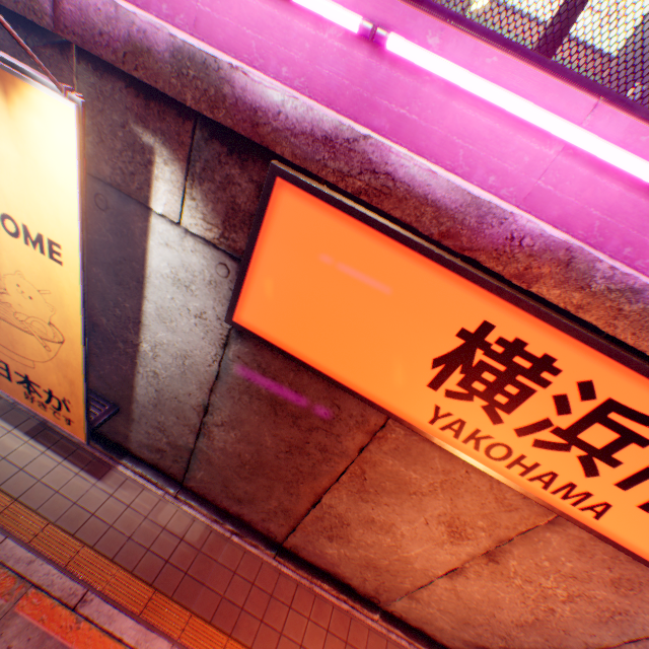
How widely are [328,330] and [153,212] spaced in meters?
2.11

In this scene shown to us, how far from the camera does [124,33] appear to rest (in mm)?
2367

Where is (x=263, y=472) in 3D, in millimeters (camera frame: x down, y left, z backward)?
(2160, 898, -4750)

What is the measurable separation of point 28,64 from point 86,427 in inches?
160

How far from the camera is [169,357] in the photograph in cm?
422

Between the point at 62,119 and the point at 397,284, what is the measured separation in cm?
273

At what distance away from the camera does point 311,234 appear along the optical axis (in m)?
2.69

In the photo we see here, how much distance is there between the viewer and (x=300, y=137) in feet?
7.60

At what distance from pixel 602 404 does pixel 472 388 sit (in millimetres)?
952

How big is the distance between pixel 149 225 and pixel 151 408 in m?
2.89

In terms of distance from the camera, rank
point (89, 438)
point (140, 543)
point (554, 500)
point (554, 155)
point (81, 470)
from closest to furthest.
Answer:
point (554, 155), point (554, 500), point (89, 438), point (140, 543), point (81, 470)

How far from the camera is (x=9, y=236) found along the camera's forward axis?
10.1ft

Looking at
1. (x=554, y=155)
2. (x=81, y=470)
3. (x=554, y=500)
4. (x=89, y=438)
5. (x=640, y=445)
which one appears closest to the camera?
(x=554, y=155)

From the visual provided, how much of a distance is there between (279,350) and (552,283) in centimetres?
240

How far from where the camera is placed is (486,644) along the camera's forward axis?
5.04 m

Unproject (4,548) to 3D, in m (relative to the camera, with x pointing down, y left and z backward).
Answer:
(3.08, 4.41, -4.47)

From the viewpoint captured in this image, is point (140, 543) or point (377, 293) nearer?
point (377, 293)

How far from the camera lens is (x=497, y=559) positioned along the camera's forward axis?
4.05 meters

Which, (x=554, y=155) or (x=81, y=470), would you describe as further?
(x=81, y=470)

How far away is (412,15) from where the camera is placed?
7.30 ft

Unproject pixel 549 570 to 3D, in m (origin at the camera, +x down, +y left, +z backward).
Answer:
(2.92, -2.67, -3.86)

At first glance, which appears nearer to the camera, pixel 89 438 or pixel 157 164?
pixel 157 164

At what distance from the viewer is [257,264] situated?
9.78 ft
